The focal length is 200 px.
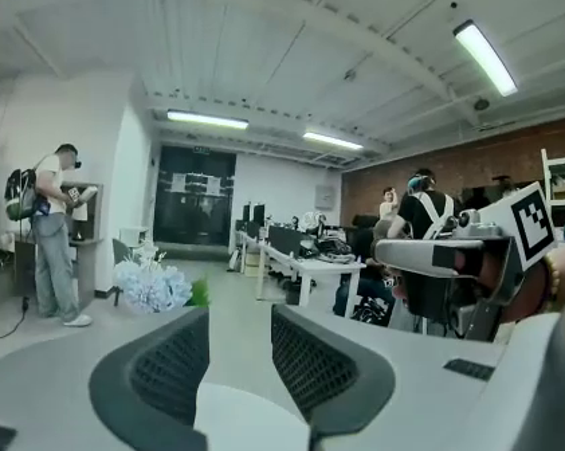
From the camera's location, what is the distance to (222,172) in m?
5.09

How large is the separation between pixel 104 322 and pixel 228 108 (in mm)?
3692

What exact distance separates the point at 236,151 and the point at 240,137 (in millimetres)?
738

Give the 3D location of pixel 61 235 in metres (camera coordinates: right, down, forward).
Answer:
(-1.772, 0.122, 1.072)

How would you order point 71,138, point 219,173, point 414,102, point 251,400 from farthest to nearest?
point 219,173 → point 414,102 → point 71,138 → point 251,400

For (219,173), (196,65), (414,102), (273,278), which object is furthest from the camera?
(219,173)

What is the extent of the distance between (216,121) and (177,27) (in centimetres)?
153.6

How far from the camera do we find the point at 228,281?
3610 millimetres

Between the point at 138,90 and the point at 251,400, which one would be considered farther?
the point at 138,90

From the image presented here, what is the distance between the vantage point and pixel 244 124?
297.6cm

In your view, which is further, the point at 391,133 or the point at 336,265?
the point at 391,133

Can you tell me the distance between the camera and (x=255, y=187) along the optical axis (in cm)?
540.5

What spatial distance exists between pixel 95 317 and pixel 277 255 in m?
2.02

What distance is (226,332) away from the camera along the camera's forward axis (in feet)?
6.40

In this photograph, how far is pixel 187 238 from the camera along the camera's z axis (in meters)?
4.85

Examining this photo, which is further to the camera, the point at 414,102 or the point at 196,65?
the point at 414,102

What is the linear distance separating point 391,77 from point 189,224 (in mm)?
5082

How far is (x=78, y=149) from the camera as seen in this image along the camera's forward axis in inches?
62.21

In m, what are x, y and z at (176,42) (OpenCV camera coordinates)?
(-1.124, -2.125, 1.611)

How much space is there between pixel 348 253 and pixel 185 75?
3.11 metres

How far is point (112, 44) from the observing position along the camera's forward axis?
134.8cm

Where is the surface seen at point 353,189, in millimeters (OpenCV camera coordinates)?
(2206, -1068, 6248)

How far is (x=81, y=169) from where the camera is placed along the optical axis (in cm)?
161.4
